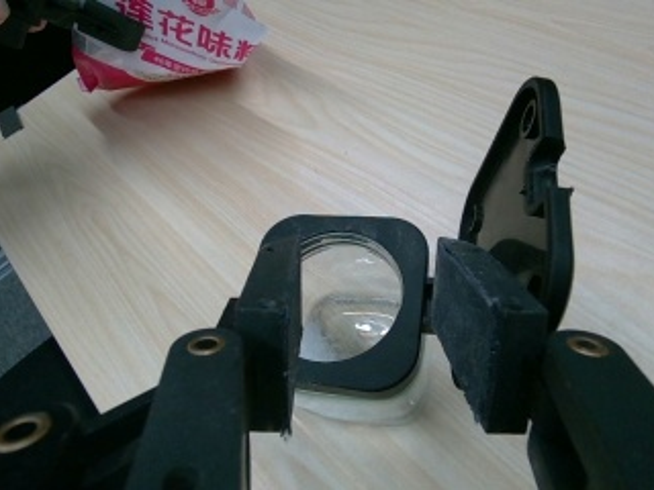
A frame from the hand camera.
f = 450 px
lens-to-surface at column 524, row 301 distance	7.2 centimetres
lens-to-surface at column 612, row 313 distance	22.9 centimetres
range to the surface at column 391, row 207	29.4 centimetres
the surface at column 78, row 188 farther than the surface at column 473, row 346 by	29.5 centimetres
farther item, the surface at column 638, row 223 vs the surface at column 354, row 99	the surface at column 354, row 99
